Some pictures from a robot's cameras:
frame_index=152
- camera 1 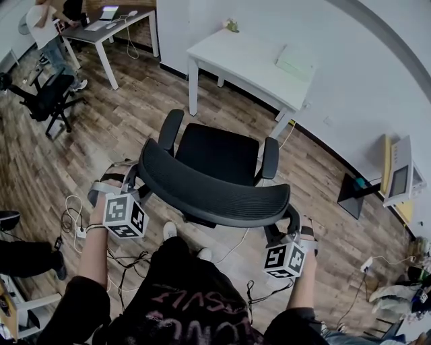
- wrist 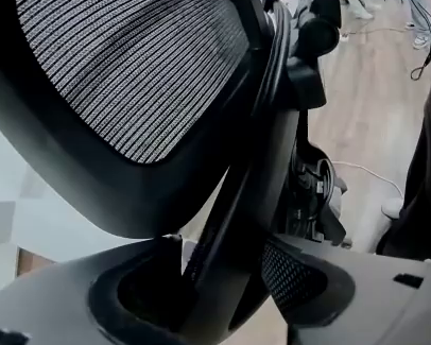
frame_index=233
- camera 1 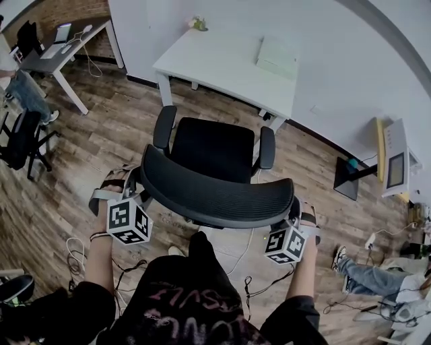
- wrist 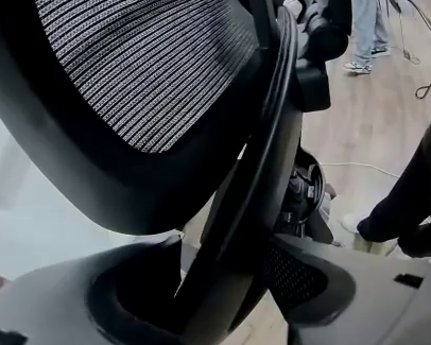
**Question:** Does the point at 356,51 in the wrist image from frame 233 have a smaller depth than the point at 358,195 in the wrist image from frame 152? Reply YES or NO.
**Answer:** NO

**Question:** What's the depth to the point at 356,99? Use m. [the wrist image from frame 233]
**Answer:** around 0.965 m

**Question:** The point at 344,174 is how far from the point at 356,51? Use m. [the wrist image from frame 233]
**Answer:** around 1.460 m

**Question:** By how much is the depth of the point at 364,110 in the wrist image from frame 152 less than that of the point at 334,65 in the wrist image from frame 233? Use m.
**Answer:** 0.350 m

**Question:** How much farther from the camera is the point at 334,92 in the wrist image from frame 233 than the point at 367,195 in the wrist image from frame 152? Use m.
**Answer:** 0.388 m

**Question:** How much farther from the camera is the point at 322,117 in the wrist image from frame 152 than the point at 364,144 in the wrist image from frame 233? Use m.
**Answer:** 0.253 m

